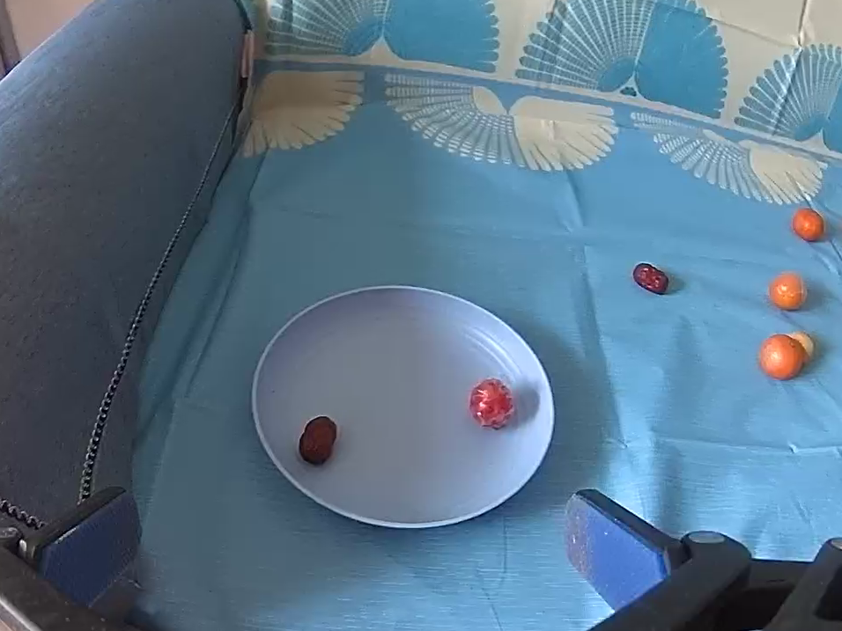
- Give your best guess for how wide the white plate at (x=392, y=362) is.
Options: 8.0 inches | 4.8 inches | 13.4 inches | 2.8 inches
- 8.0 inches
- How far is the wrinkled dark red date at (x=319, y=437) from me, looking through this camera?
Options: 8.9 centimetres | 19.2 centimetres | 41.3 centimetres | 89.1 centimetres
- 41.3 centimetres
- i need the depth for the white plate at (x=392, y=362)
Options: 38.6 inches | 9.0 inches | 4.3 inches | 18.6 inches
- 18.6 inches
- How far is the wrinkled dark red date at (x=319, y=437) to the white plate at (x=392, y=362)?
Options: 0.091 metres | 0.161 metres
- 0.091 metres
